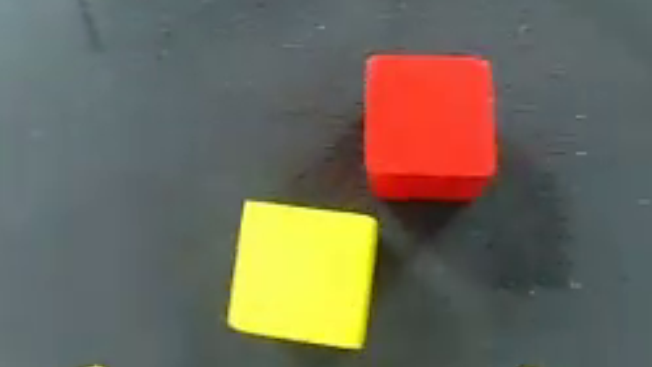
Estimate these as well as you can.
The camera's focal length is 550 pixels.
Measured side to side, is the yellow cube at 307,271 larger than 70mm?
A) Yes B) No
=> B
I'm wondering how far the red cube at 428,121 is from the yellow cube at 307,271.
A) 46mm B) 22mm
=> A
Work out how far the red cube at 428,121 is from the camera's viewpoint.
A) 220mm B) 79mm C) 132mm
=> C
